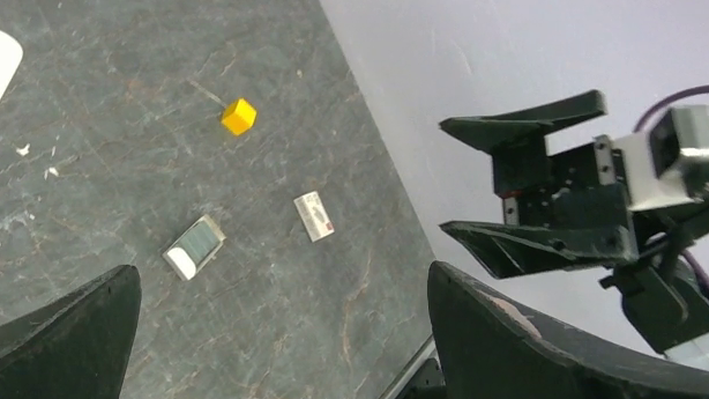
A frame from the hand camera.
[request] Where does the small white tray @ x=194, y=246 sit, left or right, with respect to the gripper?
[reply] left
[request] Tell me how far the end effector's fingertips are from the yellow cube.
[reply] 0.406 metres
